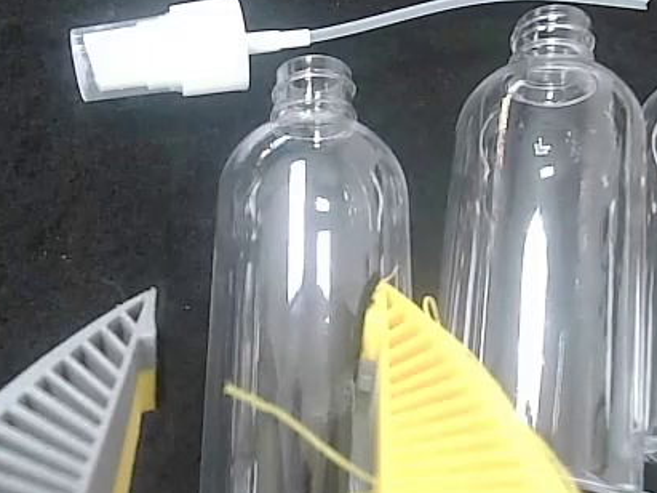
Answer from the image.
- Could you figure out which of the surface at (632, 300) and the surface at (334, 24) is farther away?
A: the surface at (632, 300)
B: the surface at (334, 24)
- B
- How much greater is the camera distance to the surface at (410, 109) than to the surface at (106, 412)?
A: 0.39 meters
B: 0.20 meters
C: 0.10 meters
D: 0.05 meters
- C
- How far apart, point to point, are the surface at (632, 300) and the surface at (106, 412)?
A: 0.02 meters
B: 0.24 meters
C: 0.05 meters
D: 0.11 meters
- D
